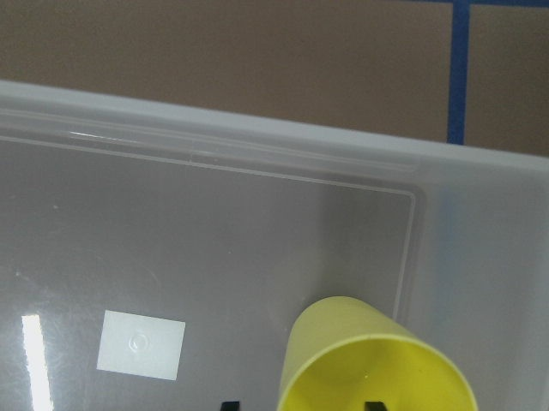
The small white label at <140, 344> stays where it is. Does the small yellow cup at <352, 359> need to be moved left or right to reach it?
A) left
B) right
Answer:
A
Based on the image, is the small white label at <140, 344> more than 0.034 metres across?
A) No
B) Yes
Answer:
B
